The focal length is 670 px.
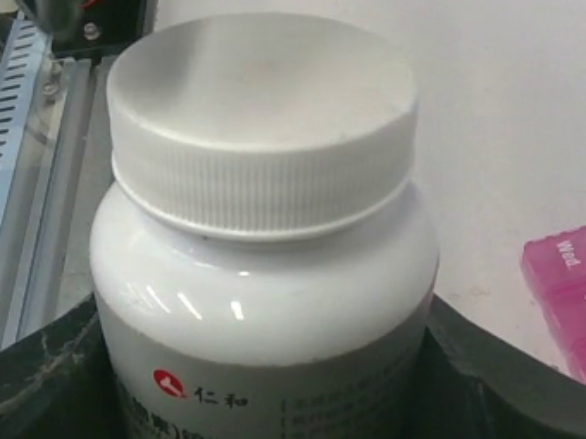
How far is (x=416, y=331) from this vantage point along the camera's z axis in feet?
0.313

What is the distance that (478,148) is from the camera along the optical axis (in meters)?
0.408

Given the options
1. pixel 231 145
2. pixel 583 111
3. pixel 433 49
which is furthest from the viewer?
pixel 433 49

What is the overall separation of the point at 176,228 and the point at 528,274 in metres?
0.308

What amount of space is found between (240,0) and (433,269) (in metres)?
0.456

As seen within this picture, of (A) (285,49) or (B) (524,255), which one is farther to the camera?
(B) (524,255)

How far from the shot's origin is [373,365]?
0.287ft

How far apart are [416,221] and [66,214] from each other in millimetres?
380

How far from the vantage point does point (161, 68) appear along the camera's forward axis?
0.084 metres

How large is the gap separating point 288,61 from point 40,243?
379 mm

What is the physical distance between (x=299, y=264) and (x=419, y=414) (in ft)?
0.146

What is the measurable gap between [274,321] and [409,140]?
0.088ft

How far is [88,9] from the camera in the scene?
1.715ft

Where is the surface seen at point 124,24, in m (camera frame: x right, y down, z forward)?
(-0.129, -0.150, 0.507)

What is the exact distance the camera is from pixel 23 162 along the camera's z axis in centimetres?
46.4

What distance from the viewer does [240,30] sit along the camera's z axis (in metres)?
0.092

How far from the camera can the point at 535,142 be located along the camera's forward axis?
0.403 meters

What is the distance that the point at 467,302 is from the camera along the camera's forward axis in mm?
358

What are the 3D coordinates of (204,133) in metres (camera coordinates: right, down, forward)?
(-0.009, -0.009, 0.071)

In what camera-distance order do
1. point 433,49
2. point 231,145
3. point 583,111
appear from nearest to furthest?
1. point 231,145
2. point 583,111
3. point 433,49

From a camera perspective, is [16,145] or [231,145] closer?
[231,145]

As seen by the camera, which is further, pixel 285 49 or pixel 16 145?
pixel 16 145

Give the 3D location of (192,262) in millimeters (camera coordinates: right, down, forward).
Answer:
(-12, 5, 80)
